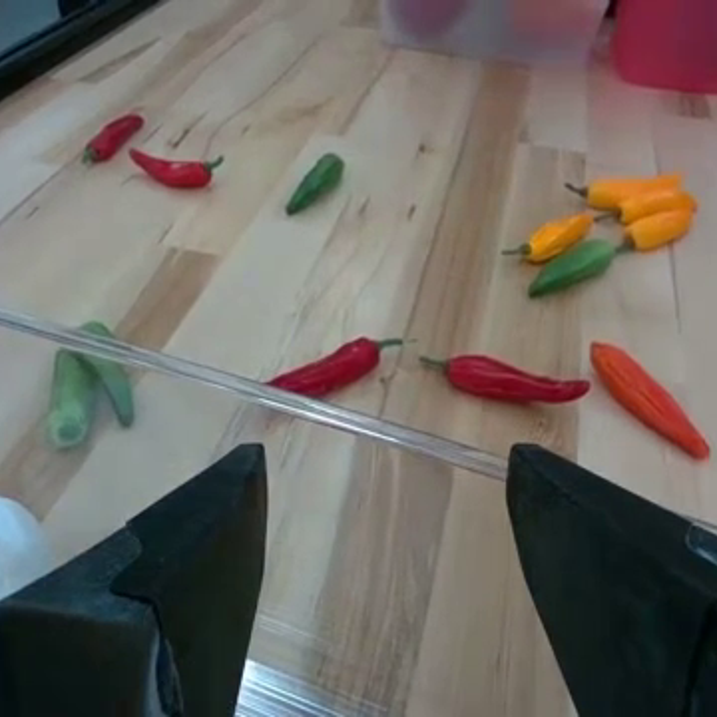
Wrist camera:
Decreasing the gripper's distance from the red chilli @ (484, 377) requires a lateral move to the right.
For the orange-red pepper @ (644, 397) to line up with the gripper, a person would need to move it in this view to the left.
